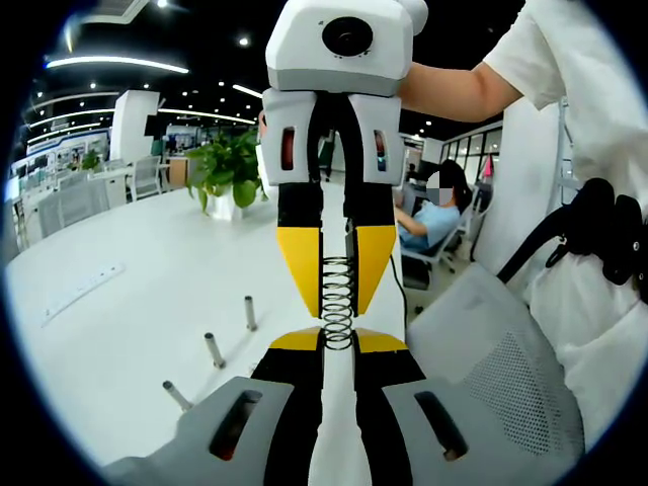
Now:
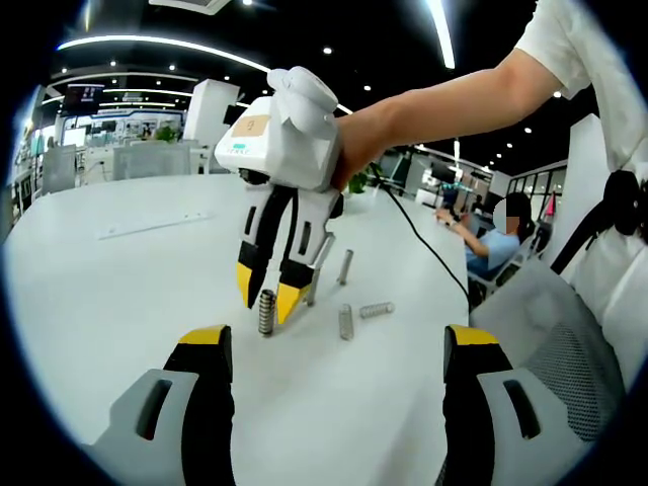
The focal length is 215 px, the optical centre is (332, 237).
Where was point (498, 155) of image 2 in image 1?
[428, 122]
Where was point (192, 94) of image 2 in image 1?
[115, 109]
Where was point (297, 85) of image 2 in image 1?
moved
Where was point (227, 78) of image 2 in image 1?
[146, 86]
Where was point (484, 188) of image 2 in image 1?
[416, 156]
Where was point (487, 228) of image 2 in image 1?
[423, 198]
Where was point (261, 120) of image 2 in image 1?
moved
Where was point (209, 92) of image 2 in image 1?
[130, 104]
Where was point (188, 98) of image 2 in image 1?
[111, 114]
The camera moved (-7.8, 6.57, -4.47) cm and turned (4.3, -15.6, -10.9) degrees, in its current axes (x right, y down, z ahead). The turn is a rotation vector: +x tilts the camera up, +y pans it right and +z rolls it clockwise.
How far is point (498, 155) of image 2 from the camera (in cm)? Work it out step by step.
Same point in image 1: (428, 122)
Lens distortion: too large to triangulate
Estimated depth ≈ 440.4 cm
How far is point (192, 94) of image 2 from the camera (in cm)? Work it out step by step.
Same point in image 1: (115, 109)
Lens distortion: too large to triangulate
Estimated depth ≈ 395.8 cm
